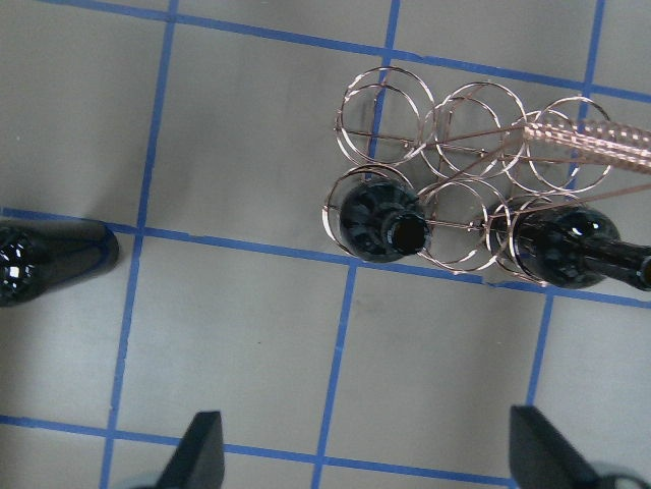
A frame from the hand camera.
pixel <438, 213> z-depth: 53.9 cm
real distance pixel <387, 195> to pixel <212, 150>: 24.3 cm
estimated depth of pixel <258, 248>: 53.3 cm
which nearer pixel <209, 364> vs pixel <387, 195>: Pixel <387, 195>
